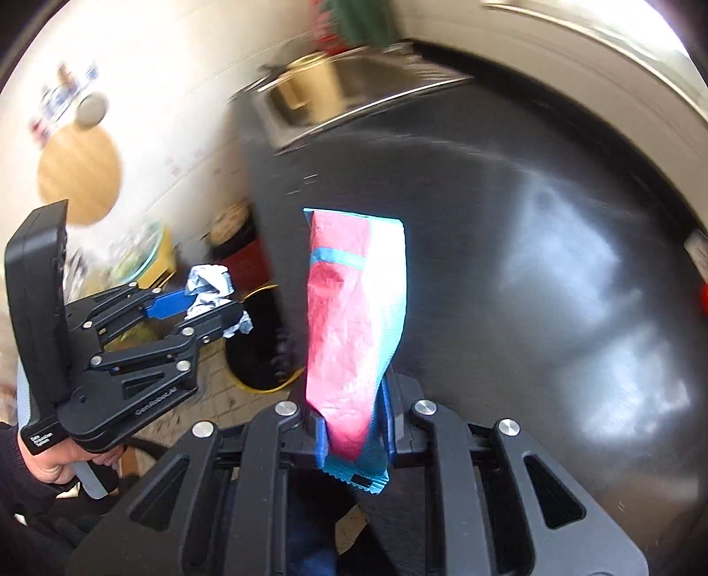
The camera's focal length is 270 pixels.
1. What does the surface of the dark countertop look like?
Smooth and shiny, with bright reflections
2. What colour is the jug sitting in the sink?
The jug is a pale yellow or cream colour.
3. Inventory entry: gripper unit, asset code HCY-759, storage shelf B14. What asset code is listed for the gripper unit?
The asset code listed is HCY-759.
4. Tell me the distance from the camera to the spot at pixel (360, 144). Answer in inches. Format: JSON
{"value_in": 13.4}
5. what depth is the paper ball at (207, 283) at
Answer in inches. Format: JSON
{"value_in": 7.0}
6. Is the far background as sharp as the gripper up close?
No, the background looks blurrier than the gripper.
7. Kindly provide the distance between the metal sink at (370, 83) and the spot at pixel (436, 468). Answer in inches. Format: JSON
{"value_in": 29.3}
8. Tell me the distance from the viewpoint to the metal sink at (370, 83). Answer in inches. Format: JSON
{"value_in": 21.2}
